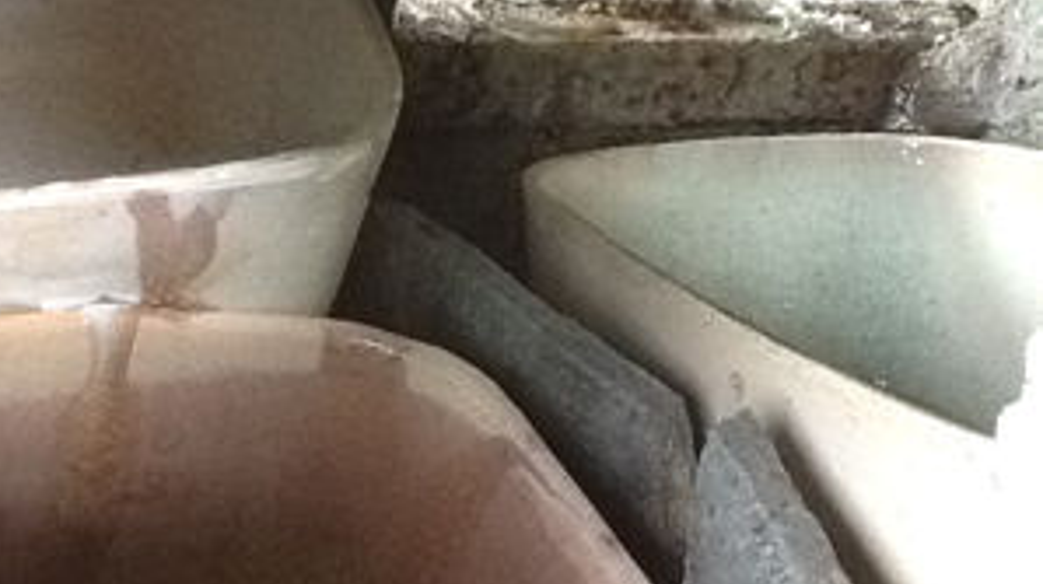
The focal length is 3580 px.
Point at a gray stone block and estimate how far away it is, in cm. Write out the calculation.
Position in the image: (537, 375)
Edges: (365, 218), (687, 508)
Span in pixels = sqrt((687 - 365)^2 + (508 - 218)^2) = 433 px
Actual span ≈ 21.6 cm
Distance = focal length * actual span / span in pixels = 3580 * 21.6 / 433 = 178.6 cm
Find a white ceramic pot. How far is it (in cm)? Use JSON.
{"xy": [40, 71], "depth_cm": 196.4}
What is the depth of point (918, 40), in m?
2.031
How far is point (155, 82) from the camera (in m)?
1.963
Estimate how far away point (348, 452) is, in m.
1.832
